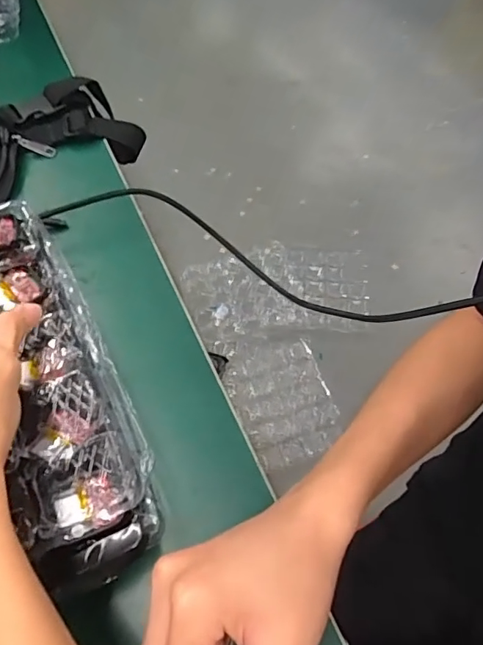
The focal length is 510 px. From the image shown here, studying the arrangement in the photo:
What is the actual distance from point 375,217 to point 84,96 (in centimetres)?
95.8

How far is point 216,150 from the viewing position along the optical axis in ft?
4.69

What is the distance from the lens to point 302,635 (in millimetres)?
249

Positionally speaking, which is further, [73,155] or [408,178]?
[408,178]

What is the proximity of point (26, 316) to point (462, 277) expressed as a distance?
114.3 cm

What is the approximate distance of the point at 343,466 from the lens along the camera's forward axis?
0.32m

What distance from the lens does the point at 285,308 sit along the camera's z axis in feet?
3.98

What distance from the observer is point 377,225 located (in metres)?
1.34

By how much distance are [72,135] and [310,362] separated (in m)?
0.79

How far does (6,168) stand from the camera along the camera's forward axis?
0.49 meters

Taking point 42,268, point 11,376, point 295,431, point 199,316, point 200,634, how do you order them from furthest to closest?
point 199,316, point 295,431, point 42,268, point 11,376, point 200,634

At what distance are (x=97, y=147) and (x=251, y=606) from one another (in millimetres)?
439

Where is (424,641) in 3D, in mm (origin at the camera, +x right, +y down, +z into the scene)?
(164, 286, 453)

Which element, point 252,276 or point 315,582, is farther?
point 252,276

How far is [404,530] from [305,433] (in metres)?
0.59

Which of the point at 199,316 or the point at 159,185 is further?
the point at 159,185

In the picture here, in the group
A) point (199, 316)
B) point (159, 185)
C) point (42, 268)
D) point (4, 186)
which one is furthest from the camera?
point (159, 185)

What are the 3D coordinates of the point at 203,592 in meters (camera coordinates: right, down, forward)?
(-0.018, 0.130, 0.243)

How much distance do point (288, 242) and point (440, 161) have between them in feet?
1.64

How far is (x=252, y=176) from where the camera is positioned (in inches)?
55.82

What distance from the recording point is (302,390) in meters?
1.14

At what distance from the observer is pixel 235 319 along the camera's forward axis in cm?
121.6

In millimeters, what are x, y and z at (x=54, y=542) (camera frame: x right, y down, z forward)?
(-100, 117, 270)
